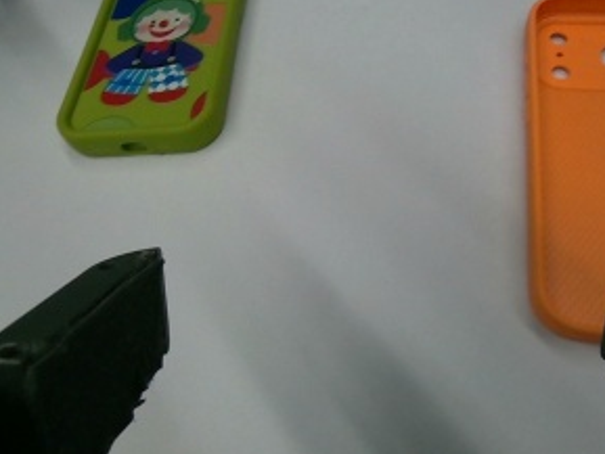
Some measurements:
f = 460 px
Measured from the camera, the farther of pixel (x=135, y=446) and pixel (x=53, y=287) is pixel (x=53, y=287).
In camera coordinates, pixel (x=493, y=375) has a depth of 0.143 m.
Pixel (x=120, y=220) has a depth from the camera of 0.201 m.
